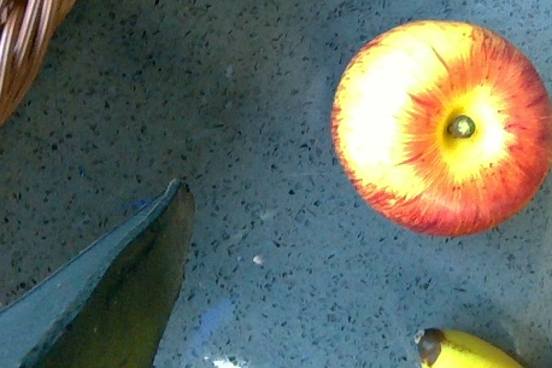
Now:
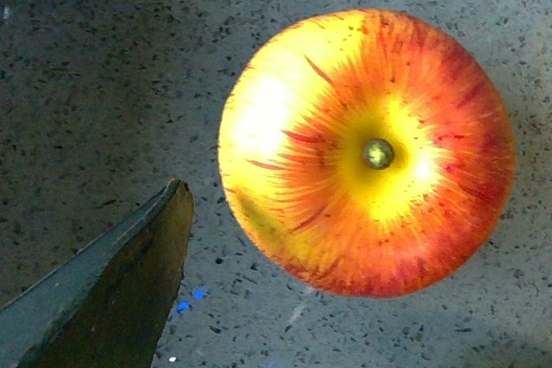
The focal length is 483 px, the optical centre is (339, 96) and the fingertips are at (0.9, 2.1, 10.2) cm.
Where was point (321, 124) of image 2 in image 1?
[434, 95]
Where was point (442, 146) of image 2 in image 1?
[510, 131]
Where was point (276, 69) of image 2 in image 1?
[407, 49]
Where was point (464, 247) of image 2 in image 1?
[508, 208]
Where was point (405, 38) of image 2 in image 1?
[499, 50]
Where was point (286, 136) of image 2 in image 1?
[409, 97]
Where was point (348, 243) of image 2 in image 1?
[432, 183]
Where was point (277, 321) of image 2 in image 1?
[324, 249]
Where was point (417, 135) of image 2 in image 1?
[493, 120]
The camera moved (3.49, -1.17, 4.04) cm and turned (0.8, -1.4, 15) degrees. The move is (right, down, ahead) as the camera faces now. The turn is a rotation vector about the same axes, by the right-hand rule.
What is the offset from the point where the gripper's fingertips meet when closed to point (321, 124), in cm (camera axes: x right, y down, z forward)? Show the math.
In image 1: (434, 95)
Lens distortion: small
With the camera's turn undone = (434, 95) rotated by (-0.8, 1.4, -15) degrees = (444, 75)
Shift in x = 444 - 321 = 123 px
Pixels from centre = 444 - 339 = 105 px
Depth = (focal length * move right - pixels from centre * move ahead) / shift = (483 * 3.49 - 105 * 4.04) / 123 = (1685.67 - 424.2) / 123 = 1261.47 / 123 = 10.3 cm
Right of the camera = (x - centre x) * depth / focal length = (321 - 339) * 10.3 / 483 = -0.4 cm
Down from the camera = (y - centre y) * depth / focal length = (124 - 96) * 10.3 / 483 = 0.6 cm
From the fingertips = (right, down, depth) - fingertips = (-0.4, 0.6, 10.3) - (0.9, 2.1, 10.2) = (-1.3, -1.5, 0.1) cm
If I closed now, would that point be between the fingertips? maybe
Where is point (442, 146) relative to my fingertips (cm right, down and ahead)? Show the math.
In image 1: (510, 131)
Lens distortion: small
With the camera's turn undone = (510, 131) rotated by (-0.8, 1.4, -15) degrees = (528, 91)
Shift in x = 528 - 442 = 86 px
Pixels from centre = 528 - 339 = 189 px
Depth = (focal length * move right - pixels from centre * move ahead) / shift = (483 * 3.49 - 189 * 4.04) / 86 = (1685.67 - 763.56) / 86 = 922.11 / 86 = 10.7 cm
Right of the camera = (x - centre x) * depth / focal length = (442 - 339) * 10.7 / 483 = 2.3 cm
Down from the camera = (y - centre y) * depth / focal length = (146 - 96) * 10.7 / 483 = 1.1 cm
From the fingertips = (right, down, depth) - fingertips = (2.3, 1.1, 10.7) - (0.9, 2.1, 10.2) = (1.4, -1.0, 0.5) cm
If I closed now, would that point be between the fingertips? maybe
